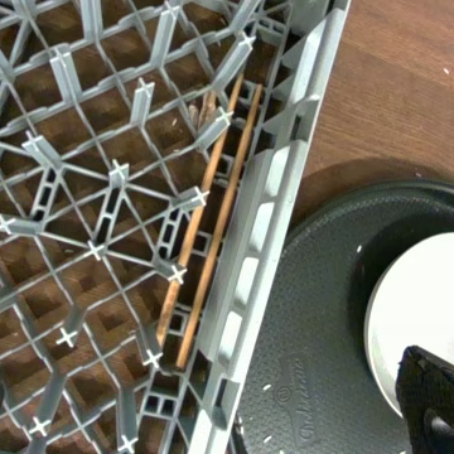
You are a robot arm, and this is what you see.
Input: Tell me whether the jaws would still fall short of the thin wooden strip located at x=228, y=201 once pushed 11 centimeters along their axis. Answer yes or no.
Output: yes
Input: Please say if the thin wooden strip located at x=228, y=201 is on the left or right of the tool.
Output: My answer: right.
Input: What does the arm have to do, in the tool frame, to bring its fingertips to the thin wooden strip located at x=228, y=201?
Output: It's 2.2 centimeters to the right, 5.7 centimeters down and 24.4 centimeters forward in the gripper's frame.
